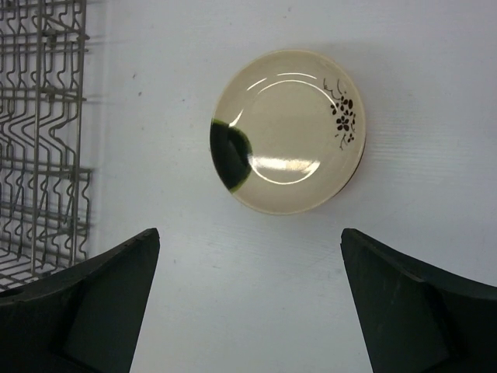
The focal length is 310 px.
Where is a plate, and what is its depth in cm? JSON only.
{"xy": [289, 123], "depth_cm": 31.1}
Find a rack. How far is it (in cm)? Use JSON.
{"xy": [43, 180], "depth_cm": 48.0}
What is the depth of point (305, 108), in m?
0.301
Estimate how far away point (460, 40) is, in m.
0.284
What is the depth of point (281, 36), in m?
0.343
